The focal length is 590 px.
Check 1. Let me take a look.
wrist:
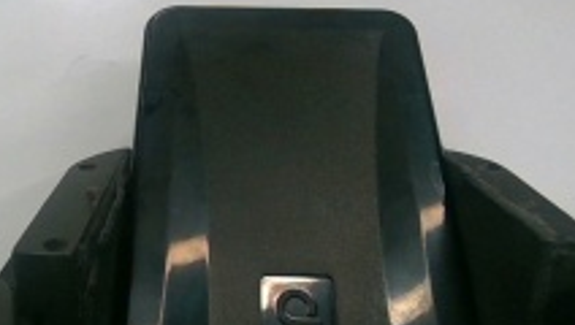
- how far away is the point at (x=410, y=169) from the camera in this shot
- 9.3 centimeters.
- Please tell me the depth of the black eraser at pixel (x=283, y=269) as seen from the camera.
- 8.1 centimeters.
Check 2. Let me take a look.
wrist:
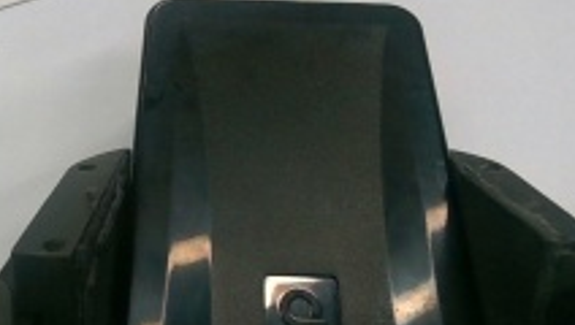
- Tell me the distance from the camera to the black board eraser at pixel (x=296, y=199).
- 8.6 centimeters.
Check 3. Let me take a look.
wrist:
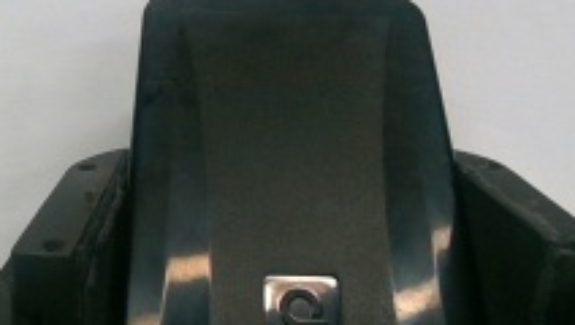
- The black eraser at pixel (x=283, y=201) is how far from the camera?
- 8.5 centimeters.
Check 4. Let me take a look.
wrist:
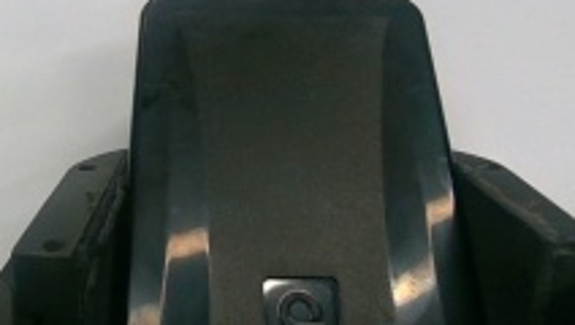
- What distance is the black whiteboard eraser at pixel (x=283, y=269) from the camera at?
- 8.1 centimeters.
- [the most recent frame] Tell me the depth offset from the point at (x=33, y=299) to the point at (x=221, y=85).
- 3.1 centimeters.
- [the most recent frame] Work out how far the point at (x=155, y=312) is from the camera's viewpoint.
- 7.6 centimeters.
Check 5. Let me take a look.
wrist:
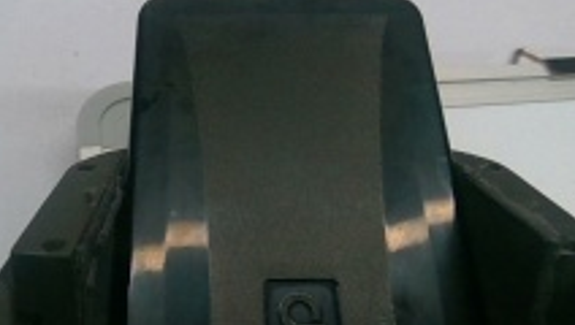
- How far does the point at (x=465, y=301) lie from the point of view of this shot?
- 8.4 centimeters.
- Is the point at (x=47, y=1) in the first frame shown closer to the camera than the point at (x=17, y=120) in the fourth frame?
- No.
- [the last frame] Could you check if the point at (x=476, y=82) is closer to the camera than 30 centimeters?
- Yes.
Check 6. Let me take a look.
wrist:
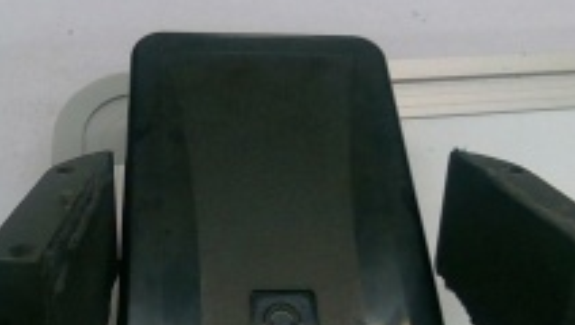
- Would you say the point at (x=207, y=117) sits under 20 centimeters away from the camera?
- Yes.
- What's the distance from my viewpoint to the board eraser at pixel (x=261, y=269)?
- 8.1 centimeters.
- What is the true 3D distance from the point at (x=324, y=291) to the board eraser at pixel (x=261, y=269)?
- 0.9 centimeters.
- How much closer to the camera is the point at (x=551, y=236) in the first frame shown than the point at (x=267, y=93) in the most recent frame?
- 2.6 centimeters.
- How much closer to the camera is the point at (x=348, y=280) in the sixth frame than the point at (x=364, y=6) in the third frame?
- 2.5 centimeters.
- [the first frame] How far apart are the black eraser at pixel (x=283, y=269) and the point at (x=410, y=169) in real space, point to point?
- 2.7 centimeters.
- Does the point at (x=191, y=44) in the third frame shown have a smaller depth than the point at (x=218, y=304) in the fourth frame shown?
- No.
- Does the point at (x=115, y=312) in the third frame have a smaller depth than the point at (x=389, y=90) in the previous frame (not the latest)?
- Yes.
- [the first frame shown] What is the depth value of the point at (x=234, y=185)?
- 8.7 centimeters.
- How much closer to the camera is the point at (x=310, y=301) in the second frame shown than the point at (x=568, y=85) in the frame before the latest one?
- 14.7 centimeters.
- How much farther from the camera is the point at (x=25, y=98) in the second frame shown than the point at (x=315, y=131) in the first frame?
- 3.1 centimeters.
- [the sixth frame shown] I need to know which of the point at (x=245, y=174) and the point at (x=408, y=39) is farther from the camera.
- The point at (x=408, y=39).
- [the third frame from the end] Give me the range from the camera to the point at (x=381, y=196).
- 8.9 centimeters.
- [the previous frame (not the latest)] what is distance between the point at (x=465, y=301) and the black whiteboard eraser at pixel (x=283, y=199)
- 2.9 centimeters.
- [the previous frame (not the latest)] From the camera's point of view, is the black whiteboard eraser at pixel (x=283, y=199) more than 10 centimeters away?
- No.
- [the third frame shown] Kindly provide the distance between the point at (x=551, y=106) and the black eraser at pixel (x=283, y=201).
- 8.5 centimeters.
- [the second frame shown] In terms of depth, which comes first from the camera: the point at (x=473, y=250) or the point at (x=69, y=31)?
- The point at (x=473, y=250).
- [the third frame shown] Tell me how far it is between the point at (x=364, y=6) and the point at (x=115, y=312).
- 6.7 centimeters.
